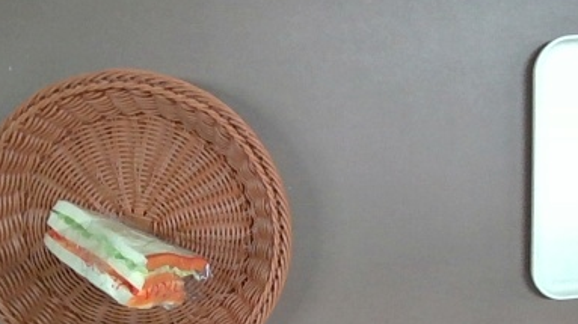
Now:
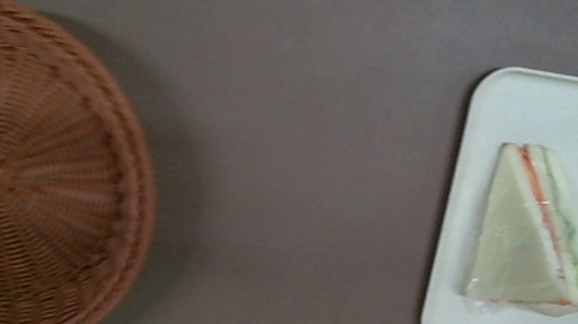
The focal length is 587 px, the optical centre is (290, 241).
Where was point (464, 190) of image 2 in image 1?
[544, 152]
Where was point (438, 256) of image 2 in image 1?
[535, 215]
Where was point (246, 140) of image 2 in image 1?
[349, 150]
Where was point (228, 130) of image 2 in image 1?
[332, 144]
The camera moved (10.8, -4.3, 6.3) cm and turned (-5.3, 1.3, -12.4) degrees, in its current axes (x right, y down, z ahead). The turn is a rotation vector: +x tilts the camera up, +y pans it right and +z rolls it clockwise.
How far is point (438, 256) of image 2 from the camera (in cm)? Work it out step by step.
In image 1: (535, 215)
Lens distortion: small
With the camera's turn undone = (535, 215) rotated by (5.3, -1.3, 12.4) degrees = (526, 213)
Parallax in x = 526 - 438 = 88 px
Pixels from centre = 526 - 290 = 236 px
Depth = (focal length * move right - pixels from centre * move ahead) / parallax = (587 * 10.8 - 236 * 6.3) / 88 = (6339.6 - 1486.8) / 88 = 4852.8 / 88 = 55.1 cm
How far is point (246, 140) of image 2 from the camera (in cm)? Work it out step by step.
In image 1: (349, 150)
Lens distortion: small
With the camera's turn undone = (349, 150) rotated by (5.3, -1.3, 12.4) degrees = (361, 108)
Parallax in x = 361 - 246 = 115 px
Pixels from centre = 361 - 290 = 71 px
Depth = (focal length * move right - pixels from centre * move ahead) / parallax = (587 * 10.8 - 71 * 6.3) / 115 = (6339.6 - 447.3) / 115 = 5892.3 / 115 = 51.2 cm
